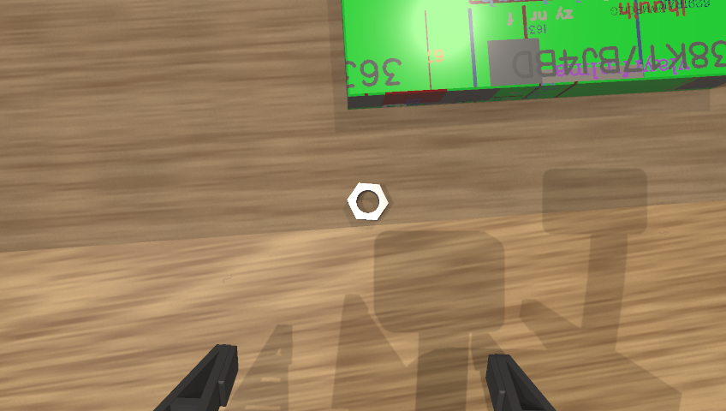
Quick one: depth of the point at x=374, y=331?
267 millimetres
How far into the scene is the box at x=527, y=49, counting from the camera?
249 millimetres
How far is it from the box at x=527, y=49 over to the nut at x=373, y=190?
89 millimetres
